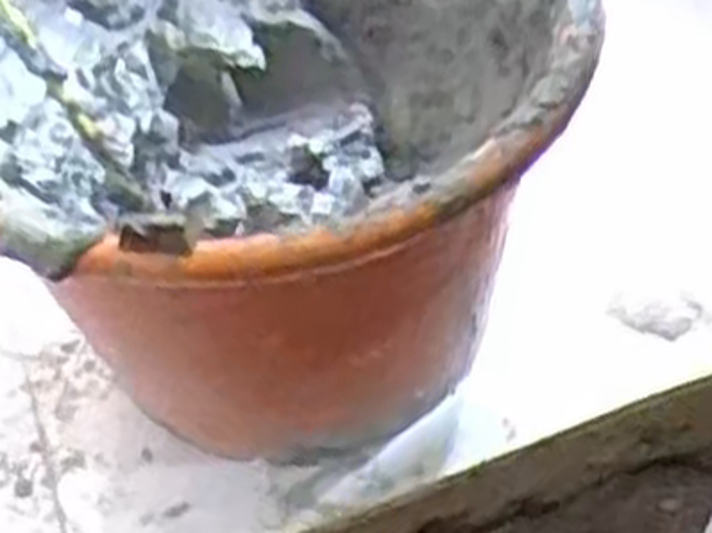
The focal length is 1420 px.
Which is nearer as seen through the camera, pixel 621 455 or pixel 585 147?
pixel 621 455

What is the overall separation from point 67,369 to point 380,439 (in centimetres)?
16.1

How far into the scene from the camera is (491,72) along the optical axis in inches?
24.06

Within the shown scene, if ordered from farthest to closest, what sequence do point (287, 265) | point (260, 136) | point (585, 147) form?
point (585, 147) > point (260, 136) > point (287, 265)

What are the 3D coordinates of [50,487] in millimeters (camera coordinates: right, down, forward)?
(-137, 100, 664)

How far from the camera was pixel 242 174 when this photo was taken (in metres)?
0.62

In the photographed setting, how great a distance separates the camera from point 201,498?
2.121 feet

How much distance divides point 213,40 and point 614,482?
28.6cm

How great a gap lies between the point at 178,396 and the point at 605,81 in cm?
60.5

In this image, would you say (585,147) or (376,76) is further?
(585,147)

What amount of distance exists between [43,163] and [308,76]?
0.15 metres

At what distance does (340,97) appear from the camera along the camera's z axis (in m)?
0.67

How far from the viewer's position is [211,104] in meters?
0.66

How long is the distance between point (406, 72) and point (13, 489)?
26.2 centimetres

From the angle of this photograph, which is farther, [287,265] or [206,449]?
[206,449]

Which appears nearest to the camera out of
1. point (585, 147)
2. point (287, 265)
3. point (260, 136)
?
point (287, 265)

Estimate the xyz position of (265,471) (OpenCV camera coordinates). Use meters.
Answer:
(-0.040, 0.092, 0.653)

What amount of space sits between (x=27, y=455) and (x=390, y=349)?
7.30 inches

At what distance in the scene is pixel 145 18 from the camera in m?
0.66

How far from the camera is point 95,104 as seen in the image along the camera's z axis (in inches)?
24.09

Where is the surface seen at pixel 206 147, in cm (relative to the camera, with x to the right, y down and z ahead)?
(-6.8, -5.5, 65.9)

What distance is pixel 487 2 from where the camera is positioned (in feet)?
2.07

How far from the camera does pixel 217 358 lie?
0.61m
